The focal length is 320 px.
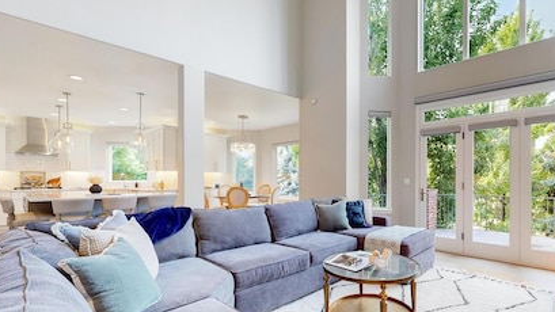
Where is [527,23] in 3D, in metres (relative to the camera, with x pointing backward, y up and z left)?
(-3.85, 1.75, -3.31)

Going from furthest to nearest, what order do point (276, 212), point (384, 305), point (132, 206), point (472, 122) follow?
1. point (132, 206)
2. point (472, 122)
3. point (276, 212)
4. point (384, 305)

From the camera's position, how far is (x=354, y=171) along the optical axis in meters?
5.06

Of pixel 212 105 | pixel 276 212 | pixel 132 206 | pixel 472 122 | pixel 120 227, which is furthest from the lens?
pixel 212 105

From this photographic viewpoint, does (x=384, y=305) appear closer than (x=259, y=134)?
Yes

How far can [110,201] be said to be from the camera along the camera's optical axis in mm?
4874

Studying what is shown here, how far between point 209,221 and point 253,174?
22.7 ft

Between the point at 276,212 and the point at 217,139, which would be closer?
the point at 276,212

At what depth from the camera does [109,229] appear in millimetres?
2197

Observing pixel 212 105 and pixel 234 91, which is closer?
pixel 234 91

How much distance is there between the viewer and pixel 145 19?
4.10m

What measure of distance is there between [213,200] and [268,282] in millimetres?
6269

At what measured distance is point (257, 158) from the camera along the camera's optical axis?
9.88 metres

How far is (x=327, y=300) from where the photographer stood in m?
2.23

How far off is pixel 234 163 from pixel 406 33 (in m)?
6.18

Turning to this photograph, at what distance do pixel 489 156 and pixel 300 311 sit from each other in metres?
3.35

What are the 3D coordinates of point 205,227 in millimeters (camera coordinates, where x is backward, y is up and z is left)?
(-2926, -639, 596)

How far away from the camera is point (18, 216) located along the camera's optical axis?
462cm

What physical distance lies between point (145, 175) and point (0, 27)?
6.59 meters

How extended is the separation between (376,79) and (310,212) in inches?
109

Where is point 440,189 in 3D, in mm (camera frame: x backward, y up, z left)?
(-4552, -516, -2528)

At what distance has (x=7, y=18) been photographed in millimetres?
3389

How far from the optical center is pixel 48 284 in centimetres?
113
